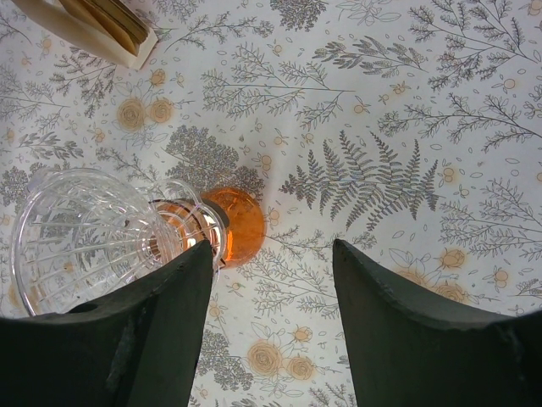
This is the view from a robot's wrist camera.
Operator: Say how far the spot at pixel (421, 259) is from the spot at pixel (425, 39). Measure in centimetres.
Robot: 21.2
Operator: Which of the spot at pixel (497, 307) or the spot at pixel (185, 86) is the shorter distance from the camera?
Robot: spot at pixel (497, 307)
Operator: Which is nearest the camera out of the spot at pixel (250, 256) and the spot at pixel (210, 249)?
Robot: spot at pixel (210, 249)
Operator: Distance of the spot at pixel (455, 294) from the lens, in centimetres?
Robot: 32.1
Operator: Can you measure the spot at pixel (250, 256) to the spot at pixel (455, 294), in centimetres?
Robot: 20.9
